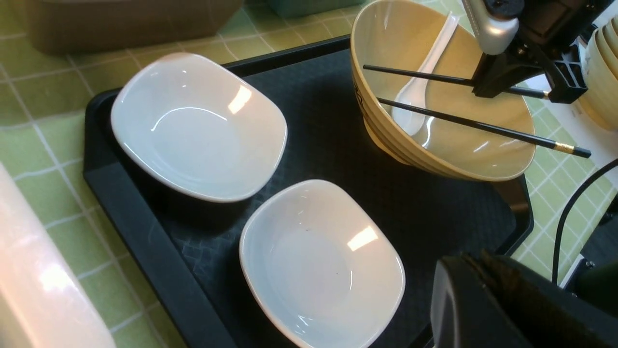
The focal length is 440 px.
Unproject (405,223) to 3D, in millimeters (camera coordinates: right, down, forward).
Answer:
(92, 42, 423)

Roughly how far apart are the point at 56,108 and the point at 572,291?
0.546m

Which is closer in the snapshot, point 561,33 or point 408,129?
point 561,33

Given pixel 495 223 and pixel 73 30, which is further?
pixel 495 223

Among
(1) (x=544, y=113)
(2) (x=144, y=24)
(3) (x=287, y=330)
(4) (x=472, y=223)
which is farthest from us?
(1) (x=544, y=113)

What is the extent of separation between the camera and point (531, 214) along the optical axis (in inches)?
19.82

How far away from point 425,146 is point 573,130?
1.171 ft

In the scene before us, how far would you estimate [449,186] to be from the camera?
48.1 cm

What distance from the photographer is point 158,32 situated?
380 millimetres

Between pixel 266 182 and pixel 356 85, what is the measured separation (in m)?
0.131

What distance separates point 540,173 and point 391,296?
36.8 centimetres

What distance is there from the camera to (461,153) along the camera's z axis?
0.478 m

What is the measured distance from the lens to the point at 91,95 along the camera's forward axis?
13.60 inches

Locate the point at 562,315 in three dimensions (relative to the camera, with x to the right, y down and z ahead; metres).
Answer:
(0.046, 0.025, 0.079)

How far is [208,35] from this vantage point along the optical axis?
0.429 meters

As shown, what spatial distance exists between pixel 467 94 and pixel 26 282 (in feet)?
1.534

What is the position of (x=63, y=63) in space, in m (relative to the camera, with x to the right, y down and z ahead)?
(-0.196, -0.093, 0.349)

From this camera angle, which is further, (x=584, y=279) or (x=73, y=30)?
(x=584, y=279)

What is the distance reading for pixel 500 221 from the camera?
0.490 m

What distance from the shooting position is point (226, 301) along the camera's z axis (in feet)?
1.009

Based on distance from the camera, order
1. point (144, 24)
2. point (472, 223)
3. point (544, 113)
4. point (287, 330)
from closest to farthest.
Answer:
point (287, 330) < point (144, 24) < point (472, 223) < point (544, 113)

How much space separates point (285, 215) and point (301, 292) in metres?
0.060

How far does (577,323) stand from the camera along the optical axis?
75 millimetres
